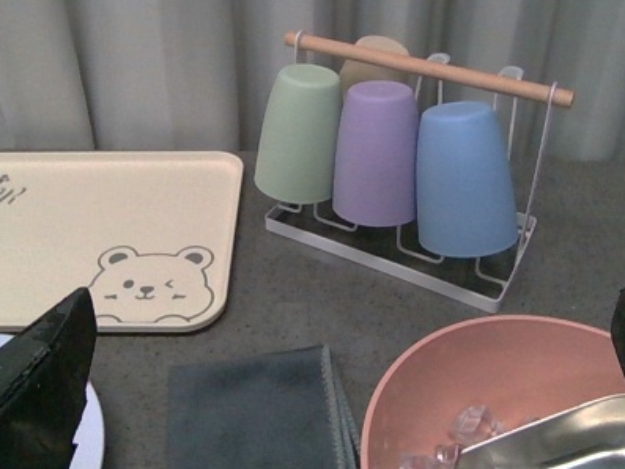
fingertips → the grey cloth @ <263, 443>	34.1cm
gripper approach distance the pink bowl @ <529, 367>	18.9cm
required lateral move for the pink bowl @ <529, 367>	Right
